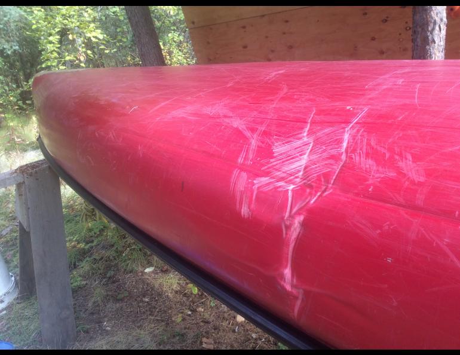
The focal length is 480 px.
Give me the width of the weathered wood plank near (x=50, y=254), please. 0.4 feet.
Distance of the weathered wood plank near (x=50, y=254) from the lens? 6.0 feet.
What's the overall length of the weathered wood plank near (x=50, y=254)? 2.3 feet.
Could you estimate how far the black rubber trim is from the camera? 4.5 feet.
